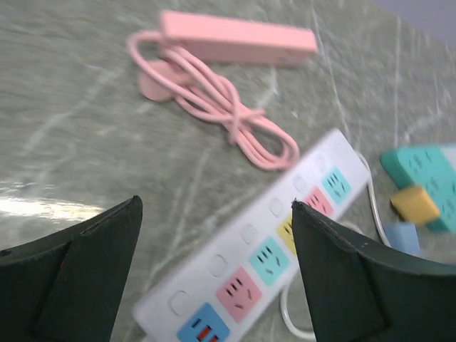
In a sideways sweep starting at the far right edge of the camera view, does the gripper line up with the yellow plug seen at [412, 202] after or before its current spot? Before
If you trim the photo inward from its left edge, which gets cut off first, the yellow plug or the white power strip? The white power strip
Suppose the white power strip and the yellow plug were aligned directly in front of the lens, one behind the other. Which would be hidden, the yellow plug or the white power strip? The yellow plug
